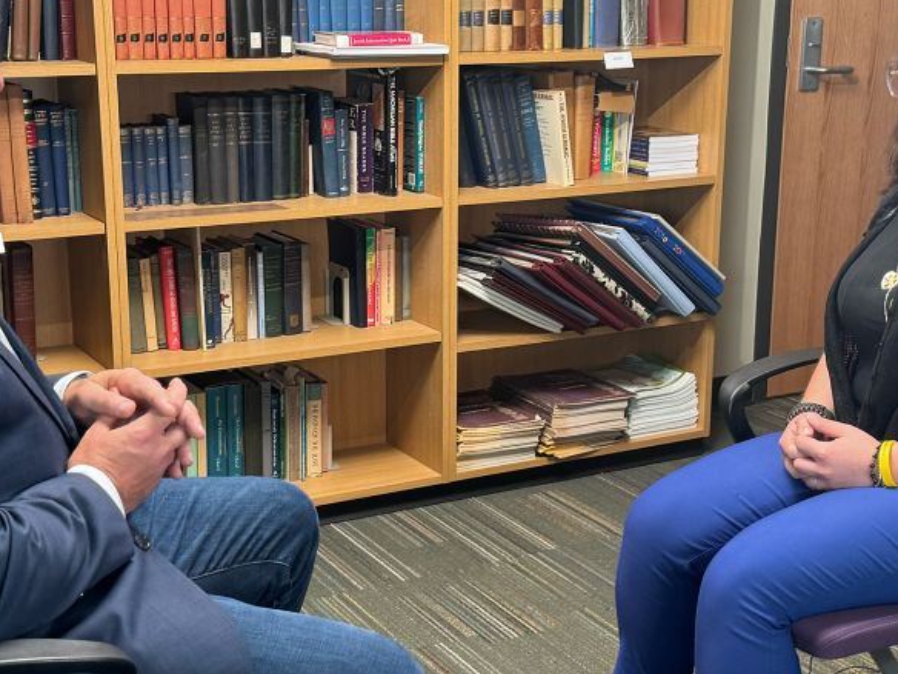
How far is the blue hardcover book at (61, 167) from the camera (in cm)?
303.5
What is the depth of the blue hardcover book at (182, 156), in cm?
316.6
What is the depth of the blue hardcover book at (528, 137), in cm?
351.8
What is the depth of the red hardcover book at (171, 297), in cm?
318.9
